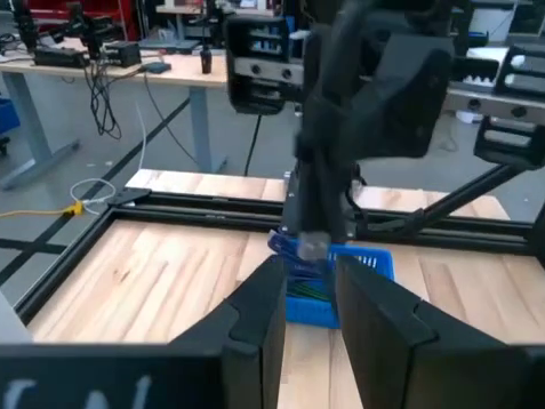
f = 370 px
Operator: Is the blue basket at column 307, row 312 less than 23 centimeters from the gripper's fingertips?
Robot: no
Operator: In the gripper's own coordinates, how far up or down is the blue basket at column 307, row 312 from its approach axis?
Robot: down 22.1 centimeters
